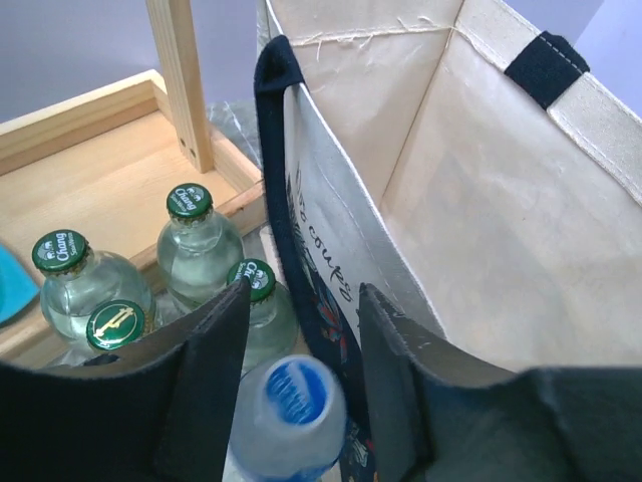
Check: the green beverage bottle at (199, 246) lies to the left of the end effector? -> Yes
Determine the axial distance between the fingertips and the green beverage bottle at (199, 246). -> About 8.2 centimetres
